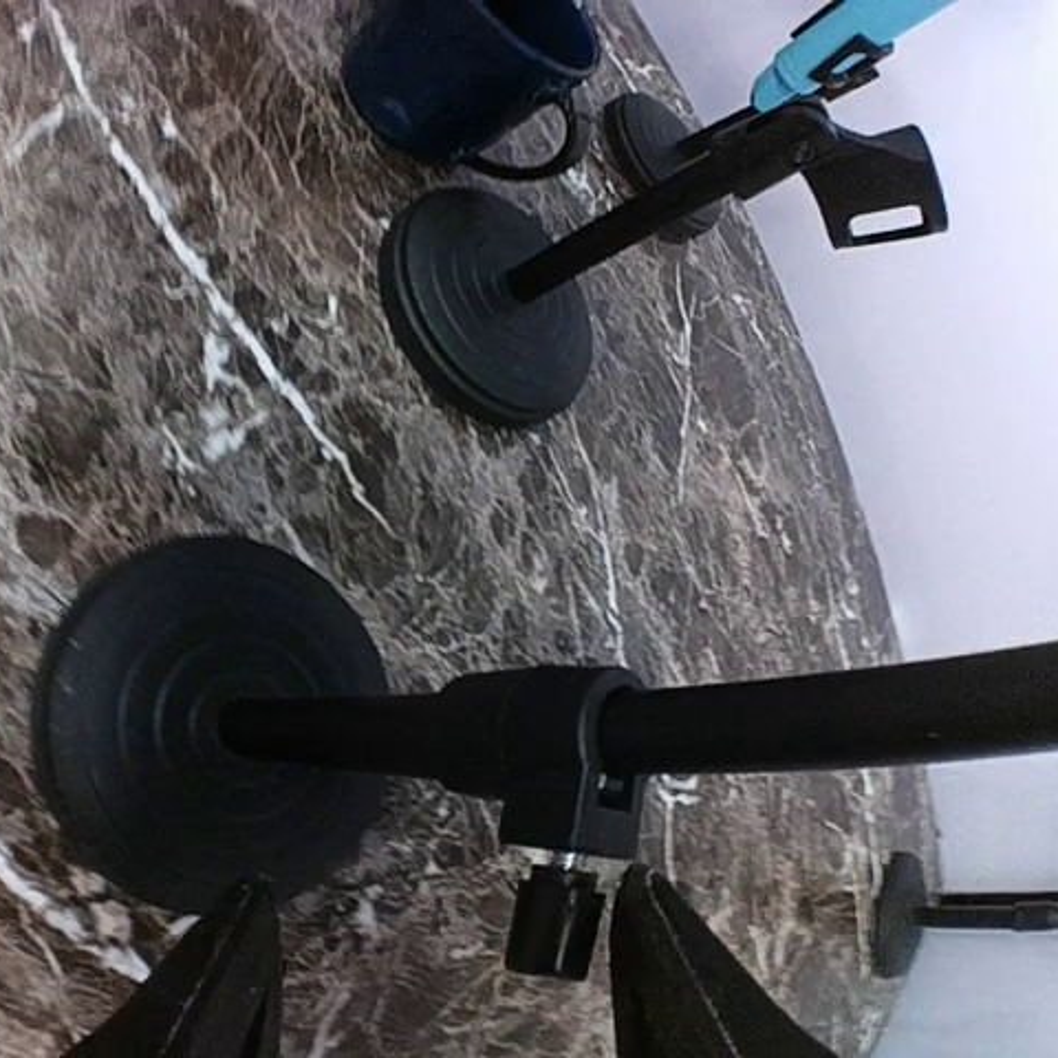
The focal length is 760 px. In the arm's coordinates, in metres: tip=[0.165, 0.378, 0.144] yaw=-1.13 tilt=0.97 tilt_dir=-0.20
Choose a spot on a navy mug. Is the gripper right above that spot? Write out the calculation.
Navy mug: pixel (444, 76)
Going straight down, the gripper lands at: (158, 821)
Gap right in the picture ≈ 0.067 m
Gap up in the picture ≈ 0.271 m
Picture right, in the arm's axes = (cos(yaw), sin(yaw)) = (cos(-1.13), sin(-1.13)) = (0.427, -0.904)
Picture up, in the arm's axes = (-sin(yaw), cos(yaw)) = (0.904, 0.427)
Move = gap right * picture right + gap up * picture up = 0.067 * (0.427, -0.904) + 0.271 * (0.904, 0.427) = (0.274, 0.055) m
New position = tip + move = (0.165, 0.378) + (0.274, 0.055) = (0.439, 0.433) m
Distance to move = sqrt(0.274^2 + 0.055^2) = 0.279 m
Lined up (within 0.02 m)? 0.279 >= 0.02, so no
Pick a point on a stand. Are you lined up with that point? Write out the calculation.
Stand: pixel (481, 296)
Going straight down, the gripper lands at: (158, 821)
Gap right in the picture ≈ 0.110 m
Gap up in the picture ≈ 0.193 m
Picture right, in the arm's axes = (cos(yaw), sin(yaw)) = (cos(-1.13), sin(-1.13)) = (0.427, -0.904)
Picture up, in the arm's axes = (-sin(yaw), cos(yaw)) = (0.904, 0.427)
Move = gap right * picture right + gap up * picture up = 0.110 * (0.427, -0.904) + 0.193 * (0.904, 0.427) = (0.221, -0.017) m
New position = tip + move = (0.165, 0.378) + (0.221, -0.017) = (0.386, 0.361) m
Distance to move = sqrt(0.221^2 + (-0.017)^2) = 0.222 m
Lined up (within 0.02 m)? 0.222 >= 0.02, so no
